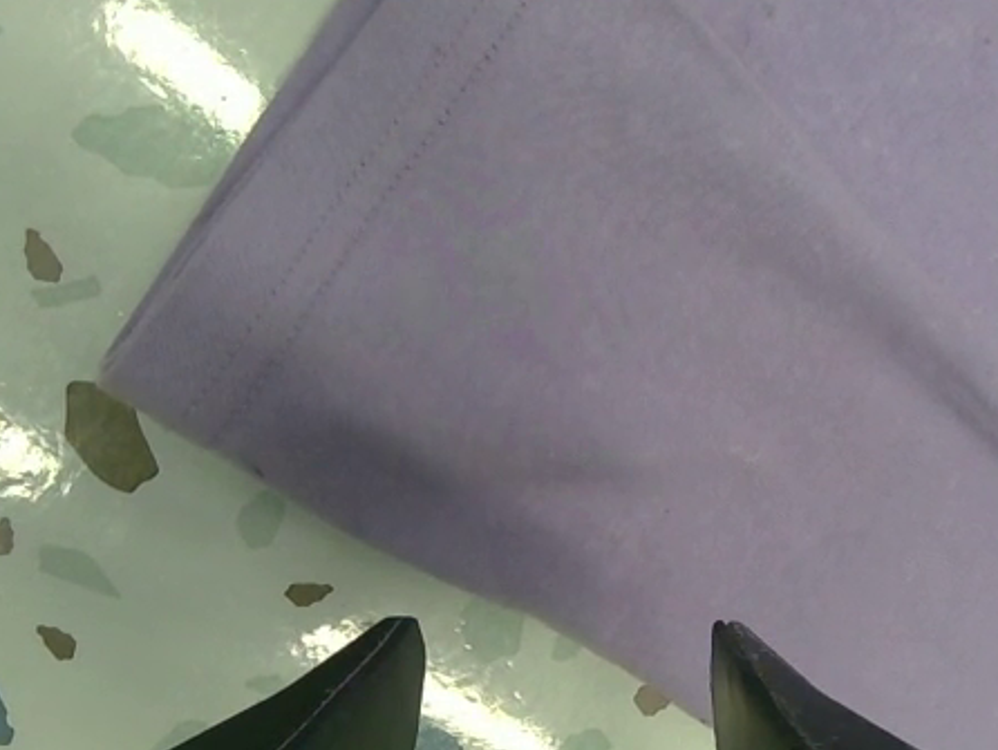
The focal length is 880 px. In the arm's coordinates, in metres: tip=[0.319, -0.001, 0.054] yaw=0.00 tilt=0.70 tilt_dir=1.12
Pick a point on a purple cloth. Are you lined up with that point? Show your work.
Purple cloth: at (824, 301)
Spot straight below the gripper: (499, 562)
Gap right in the picture ≈ 0.078 m
Gap up in the picture ≈ 0.056 m
Picture right, in the arm's axes = (cos(yaw), sin(yaw)) = (cos(0.00), sin(0.00)) = (1.000, 0.000)
Picture up, in the arm's axes = (-sin(yaw), cos(yaw)) = (0.000, 1.000)
Move = gap right × picture right + gap up × picture up = 0.078 × (1.000, 0.000) + 0.056 × (0.000, 1.000) = (0.078, 0.056) m
Goal = tip + move = (0.319, -0.001) + (0.078, 0.056) = (0.397, 0.055) m
Length of the move = √(0.078² + 0.056²) = 0.096 m
Lined up (within 0.02 m)? 0.096 ≥ 0.02, so no
